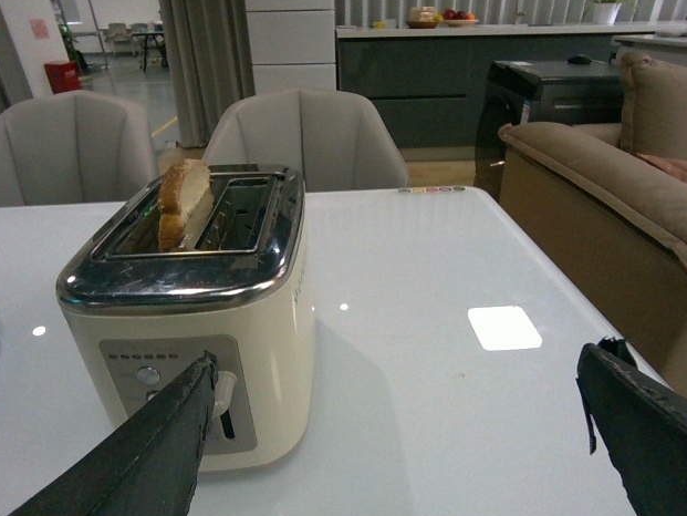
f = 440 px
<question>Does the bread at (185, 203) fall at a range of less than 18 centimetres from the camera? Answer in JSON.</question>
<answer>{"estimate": false}</answer>
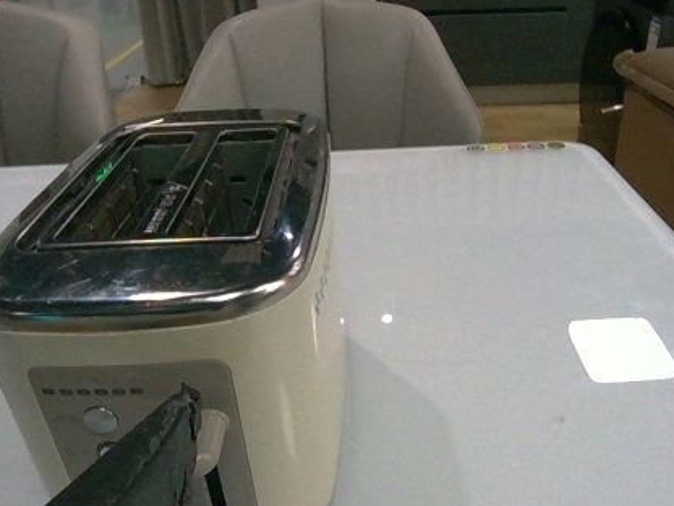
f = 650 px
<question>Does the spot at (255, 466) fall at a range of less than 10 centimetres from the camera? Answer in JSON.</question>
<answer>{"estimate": false}</answer>
